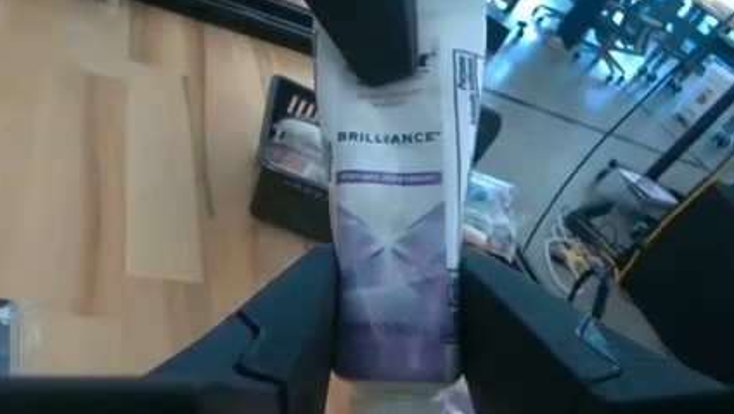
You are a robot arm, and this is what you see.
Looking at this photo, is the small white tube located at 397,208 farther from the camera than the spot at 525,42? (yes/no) no
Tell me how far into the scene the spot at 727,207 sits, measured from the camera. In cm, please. roughly 199 centimeters
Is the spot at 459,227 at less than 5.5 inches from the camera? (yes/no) yes
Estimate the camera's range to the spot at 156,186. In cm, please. roughly 34 centimeters
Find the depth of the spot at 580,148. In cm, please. roughly 345 centimeters
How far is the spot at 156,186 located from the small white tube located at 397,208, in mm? roughly 279 millimeters
